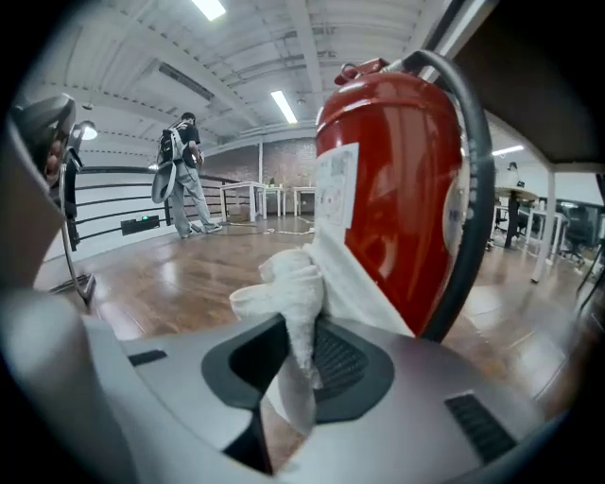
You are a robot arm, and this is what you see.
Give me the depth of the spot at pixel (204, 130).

11.1ft

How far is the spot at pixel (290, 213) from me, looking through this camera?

14.1ft

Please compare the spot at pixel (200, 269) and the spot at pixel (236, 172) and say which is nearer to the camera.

the spot at pixel (200, 269)

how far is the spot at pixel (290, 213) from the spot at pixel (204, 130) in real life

13.1ft

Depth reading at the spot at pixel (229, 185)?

8.3ft

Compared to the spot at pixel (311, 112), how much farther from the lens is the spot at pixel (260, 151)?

3.0ft

